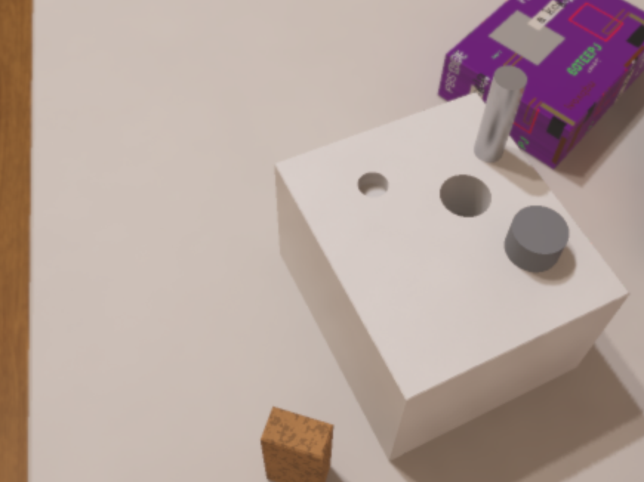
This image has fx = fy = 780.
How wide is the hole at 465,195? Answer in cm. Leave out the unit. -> 2.1
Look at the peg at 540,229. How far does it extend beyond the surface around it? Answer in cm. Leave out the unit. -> 1.3
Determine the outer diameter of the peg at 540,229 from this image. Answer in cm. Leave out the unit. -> 2.1
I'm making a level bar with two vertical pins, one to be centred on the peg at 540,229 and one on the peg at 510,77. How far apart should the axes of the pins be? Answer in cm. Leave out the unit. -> 4.8
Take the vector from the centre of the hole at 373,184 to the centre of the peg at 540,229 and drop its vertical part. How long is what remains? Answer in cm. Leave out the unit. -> 6.6
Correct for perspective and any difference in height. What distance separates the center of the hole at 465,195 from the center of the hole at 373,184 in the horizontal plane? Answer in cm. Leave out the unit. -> 3.7
